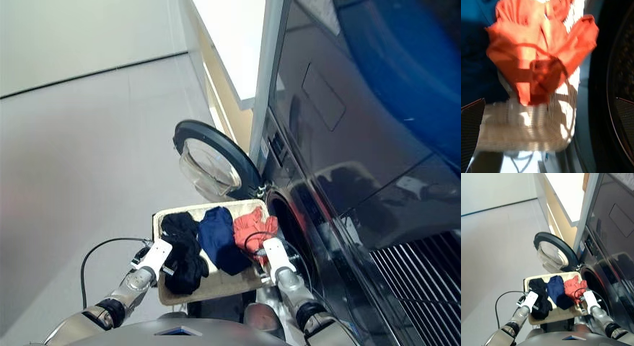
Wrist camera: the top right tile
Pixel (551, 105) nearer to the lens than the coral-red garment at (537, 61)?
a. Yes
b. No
b
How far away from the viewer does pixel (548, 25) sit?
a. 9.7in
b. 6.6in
a
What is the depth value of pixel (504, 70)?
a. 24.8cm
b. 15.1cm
a
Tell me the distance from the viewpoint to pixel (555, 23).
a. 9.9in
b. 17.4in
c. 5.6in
a
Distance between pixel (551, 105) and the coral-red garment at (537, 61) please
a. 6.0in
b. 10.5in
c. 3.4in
c
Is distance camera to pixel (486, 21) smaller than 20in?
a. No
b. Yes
b
